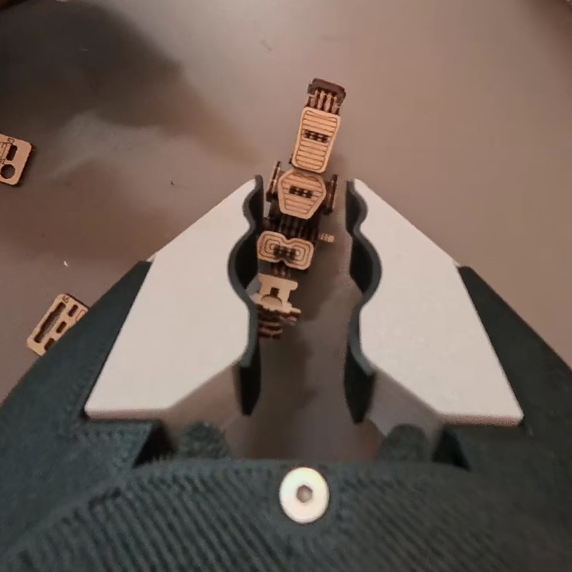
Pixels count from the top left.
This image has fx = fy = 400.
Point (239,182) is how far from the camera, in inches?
7.6 inches.
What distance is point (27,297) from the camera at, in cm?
20.1 centimeters.
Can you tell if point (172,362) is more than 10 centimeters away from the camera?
No.
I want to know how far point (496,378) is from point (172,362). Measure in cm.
5.6 centimeters.
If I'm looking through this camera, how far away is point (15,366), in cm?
20.3 centimeters.
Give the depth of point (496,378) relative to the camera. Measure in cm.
7.0 centimeters.
